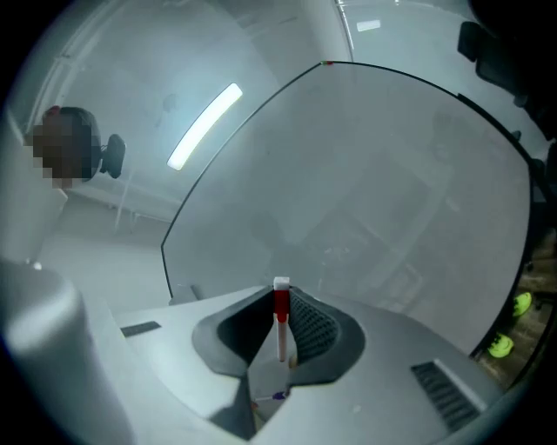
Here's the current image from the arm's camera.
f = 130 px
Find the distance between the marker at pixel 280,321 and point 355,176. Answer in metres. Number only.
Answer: 0.249
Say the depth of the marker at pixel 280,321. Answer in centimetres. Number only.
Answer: 10.0
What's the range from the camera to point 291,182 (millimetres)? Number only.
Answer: 271
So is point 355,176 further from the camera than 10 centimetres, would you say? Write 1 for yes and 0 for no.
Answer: 1
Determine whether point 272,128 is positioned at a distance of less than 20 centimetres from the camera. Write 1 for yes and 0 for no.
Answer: 0
